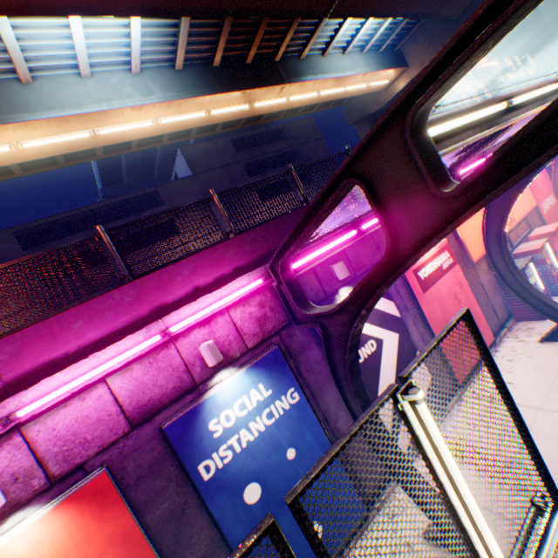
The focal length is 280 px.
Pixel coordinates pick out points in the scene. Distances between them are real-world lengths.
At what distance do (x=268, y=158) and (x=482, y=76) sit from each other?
23.0m

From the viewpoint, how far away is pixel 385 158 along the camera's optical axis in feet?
9.11

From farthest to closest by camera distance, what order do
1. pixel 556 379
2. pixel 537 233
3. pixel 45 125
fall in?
pixel 537 233, pixel 45 125, pixel 556 379

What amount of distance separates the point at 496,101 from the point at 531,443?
461 cm

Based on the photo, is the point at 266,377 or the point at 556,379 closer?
the point at 266,377

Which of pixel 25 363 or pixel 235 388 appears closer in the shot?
pixel 25 363

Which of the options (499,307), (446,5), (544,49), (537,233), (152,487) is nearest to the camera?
(152,487)

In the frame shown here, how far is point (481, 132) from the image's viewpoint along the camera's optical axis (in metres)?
3.82

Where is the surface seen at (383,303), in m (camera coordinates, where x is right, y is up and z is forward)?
(2.88, -0.69, 7.71)

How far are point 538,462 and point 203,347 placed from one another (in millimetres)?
4729

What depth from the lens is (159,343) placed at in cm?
502

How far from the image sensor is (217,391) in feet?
17.6

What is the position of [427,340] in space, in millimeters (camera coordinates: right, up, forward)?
(4496, -1859, 8438)

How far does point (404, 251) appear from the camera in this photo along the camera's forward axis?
308 cm

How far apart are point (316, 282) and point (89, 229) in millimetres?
24601

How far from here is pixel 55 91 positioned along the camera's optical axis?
9.40 m

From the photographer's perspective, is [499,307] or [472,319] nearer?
[472,319]

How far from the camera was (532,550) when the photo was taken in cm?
268

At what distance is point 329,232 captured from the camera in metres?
7.23

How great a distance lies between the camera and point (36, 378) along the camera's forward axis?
4.36 metres

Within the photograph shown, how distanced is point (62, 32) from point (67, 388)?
416 inches

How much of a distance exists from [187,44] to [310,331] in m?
11.7

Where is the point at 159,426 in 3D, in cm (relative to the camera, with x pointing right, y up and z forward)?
(-209, -258, 487)
